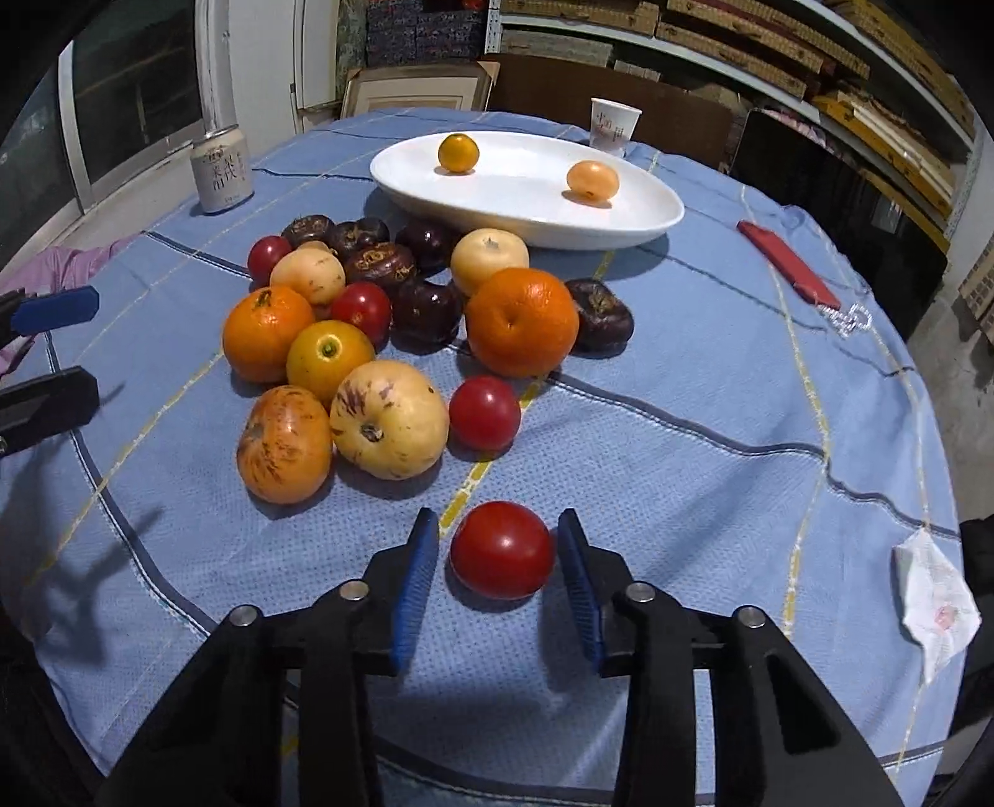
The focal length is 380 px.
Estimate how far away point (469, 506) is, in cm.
13.1
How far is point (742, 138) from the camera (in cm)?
75.4
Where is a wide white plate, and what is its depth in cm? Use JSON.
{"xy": [528, 198], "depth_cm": 27.7}
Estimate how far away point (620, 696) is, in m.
0.093
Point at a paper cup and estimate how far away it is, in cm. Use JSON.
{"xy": [614, 126], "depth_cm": 39.0}
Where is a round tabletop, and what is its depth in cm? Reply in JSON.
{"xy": [715, 396], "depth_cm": 17.5}
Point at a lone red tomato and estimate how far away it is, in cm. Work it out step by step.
Position in the image: (501, 549)
Edges: (457, 529), (550, 573)
Size in the image = sqrt((550 - 457)^2 + (573 - 529)^2) = 103 px
True size ≈ 3.0 cm
Depth = focal length * true size / size in the image = 380 * 3.0 / 103 = 11.1 cm
